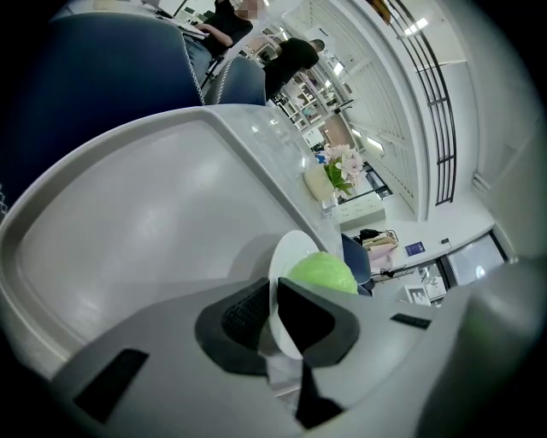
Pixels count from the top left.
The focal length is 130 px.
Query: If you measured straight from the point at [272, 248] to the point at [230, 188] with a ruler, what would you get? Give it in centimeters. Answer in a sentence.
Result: The segment joining the point at [272, 248] and the point at [230, 188] has a length of 10.1 centimetres.
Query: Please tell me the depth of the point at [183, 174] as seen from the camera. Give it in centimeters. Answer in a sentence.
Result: Measured from the camera, the point at [183, 174] is 10.5 centimetres away.
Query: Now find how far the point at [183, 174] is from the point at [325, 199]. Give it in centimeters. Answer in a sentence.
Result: The direct distance between the point at [325, 199] and the point at [183, 174] works out to 45.6 centimetres.
